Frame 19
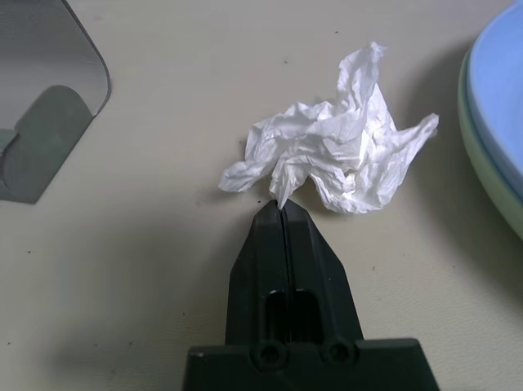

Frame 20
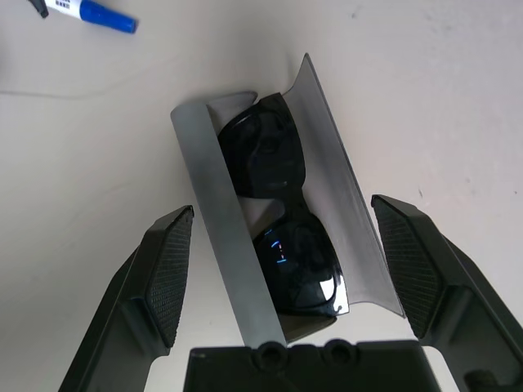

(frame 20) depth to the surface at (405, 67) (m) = 0.257
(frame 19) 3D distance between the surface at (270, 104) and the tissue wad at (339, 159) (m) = 0.066
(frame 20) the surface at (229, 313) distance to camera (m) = 0.196
